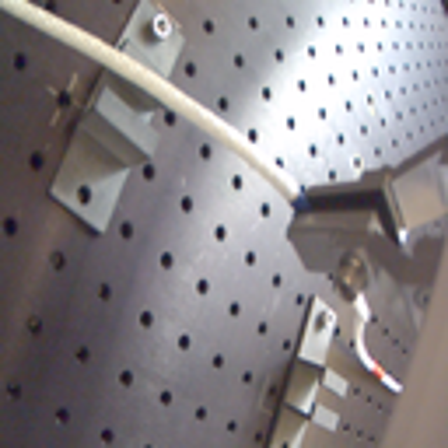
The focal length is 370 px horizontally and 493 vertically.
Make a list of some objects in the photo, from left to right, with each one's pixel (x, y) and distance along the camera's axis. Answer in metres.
gray metal bracket: [113, 134]; 0.146 m
metal screw: [159, 26]; 0.175 m
gray metal bracket: [299, 407]; 0.240 m

